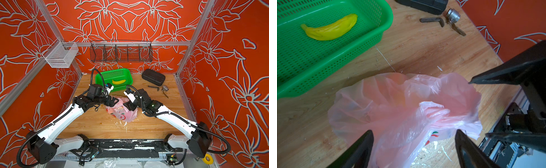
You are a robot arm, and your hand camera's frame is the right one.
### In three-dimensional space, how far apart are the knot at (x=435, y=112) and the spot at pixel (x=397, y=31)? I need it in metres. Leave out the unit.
0.354

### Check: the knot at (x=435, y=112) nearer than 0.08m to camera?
No.

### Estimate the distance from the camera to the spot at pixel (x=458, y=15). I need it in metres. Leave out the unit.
0.467

